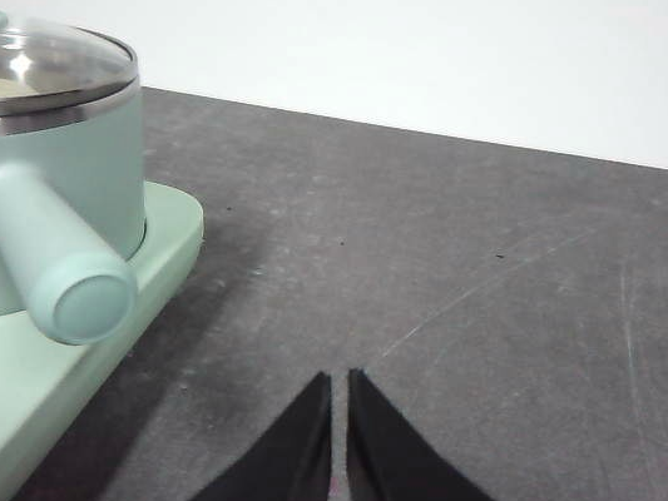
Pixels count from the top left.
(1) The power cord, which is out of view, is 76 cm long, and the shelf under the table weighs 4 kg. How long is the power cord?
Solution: 76 cm
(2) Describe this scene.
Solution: A pale green pot with a handle and a clear, metal-rimmed lid sits on a matching base at the left edge. The rest of the dark grey surface is mostly bare, with some scratches and small specks, and there is a plain white background behind it. Dark gripper tips show at the bottom.
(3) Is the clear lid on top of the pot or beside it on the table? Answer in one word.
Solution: Top
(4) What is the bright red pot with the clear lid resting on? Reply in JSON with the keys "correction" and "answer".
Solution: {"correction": "The pot is pale mint green, not bright red.", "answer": "a flat base of a similar pale green"}
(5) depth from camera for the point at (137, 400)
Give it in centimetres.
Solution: 28.5 centimeters
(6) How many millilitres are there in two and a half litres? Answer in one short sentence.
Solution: There are 2,500 millilitres in two and a half litres.
